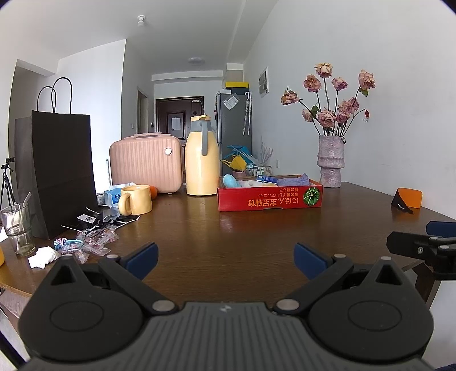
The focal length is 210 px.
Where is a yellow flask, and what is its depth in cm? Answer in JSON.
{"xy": [201, 159], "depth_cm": 77.0}
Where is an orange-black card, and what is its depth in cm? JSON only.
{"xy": [406, 201], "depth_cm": 54.1}
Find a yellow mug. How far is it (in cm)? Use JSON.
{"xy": [135, 199], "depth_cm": 57.5}
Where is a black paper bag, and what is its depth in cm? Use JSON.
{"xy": [61, 173], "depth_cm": 43.4}
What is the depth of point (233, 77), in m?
3.639
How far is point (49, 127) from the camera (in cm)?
37.7
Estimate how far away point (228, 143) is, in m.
3.325
